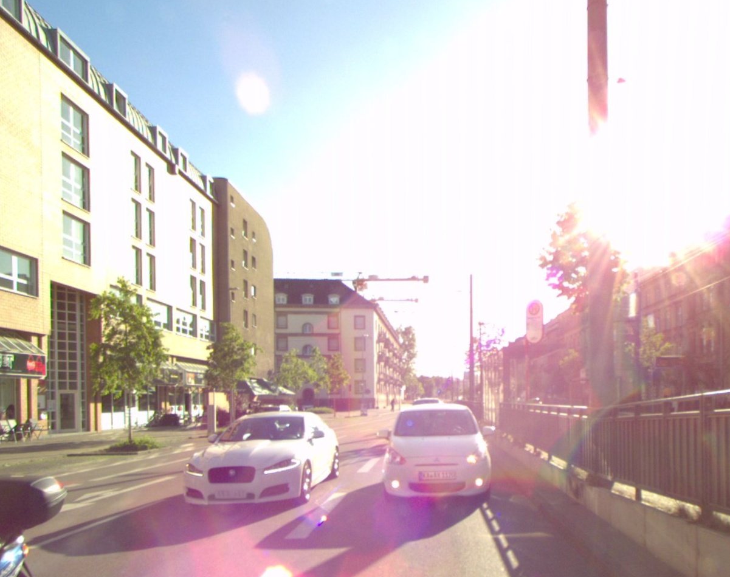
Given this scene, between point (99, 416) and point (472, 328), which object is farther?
point (472, 328)

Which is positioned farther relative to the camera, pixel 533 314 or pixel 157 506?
pixel 533 314

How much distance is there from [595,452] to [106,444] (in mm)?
22920

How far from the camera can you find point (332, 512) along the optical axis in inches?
317

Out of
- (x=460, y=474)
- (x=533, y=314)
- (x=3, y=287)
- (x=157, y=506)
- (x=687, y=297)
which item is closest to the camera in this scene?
(x=460, y=474)

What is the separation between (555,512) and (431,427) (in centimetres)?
449

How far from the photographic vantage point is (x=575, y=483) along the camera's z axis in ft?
23.0

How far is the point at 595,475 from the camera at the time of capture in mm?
6210

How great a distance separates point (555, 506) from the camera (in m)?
6.98

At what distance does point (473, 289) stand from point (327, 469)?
2862 cm

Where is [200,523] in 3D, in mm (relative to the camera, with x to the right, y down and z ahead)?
(-2371, 3415, 7891)

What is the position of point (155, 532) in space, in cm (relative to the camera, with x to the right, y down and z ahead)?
(-285, 334, 748)

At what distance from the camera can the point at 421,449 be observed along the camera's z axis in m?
8.38

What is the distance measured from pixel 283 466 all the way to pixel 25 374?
20562mm

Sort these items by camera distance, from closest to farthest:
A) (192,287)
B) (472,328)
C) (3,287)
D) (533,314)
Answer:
1. (533,314)
2. (3,287)
3. (472,328)
4. (192,287)

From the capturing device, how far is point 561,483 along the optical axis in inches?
296

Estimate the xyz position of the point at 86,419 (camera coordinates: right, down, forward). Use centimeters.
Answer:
(-1447, 704, 3032)

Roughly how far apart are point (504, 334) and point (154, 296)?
2173 centimetres

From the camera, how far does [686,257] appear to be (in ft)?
186

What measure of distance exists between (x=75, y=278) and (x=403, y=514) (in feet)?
86.0

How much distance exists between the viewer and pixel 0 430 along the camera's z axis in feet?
80.6

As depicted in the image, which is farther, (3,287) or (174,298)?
(174,298)

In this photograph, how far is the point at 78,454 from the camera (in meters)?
20.3
